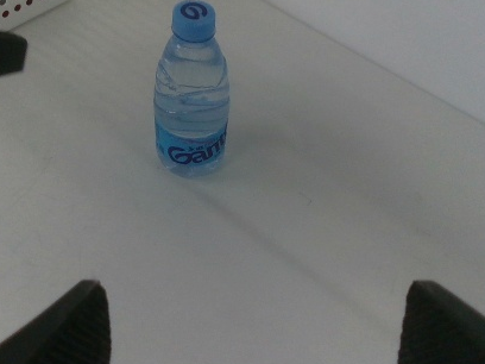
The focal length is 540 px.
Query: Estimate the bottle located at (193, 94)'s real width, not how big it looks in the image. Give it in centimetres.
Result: 6.0 centimetres
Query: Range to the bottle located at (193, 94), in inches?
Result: 16.6 inches
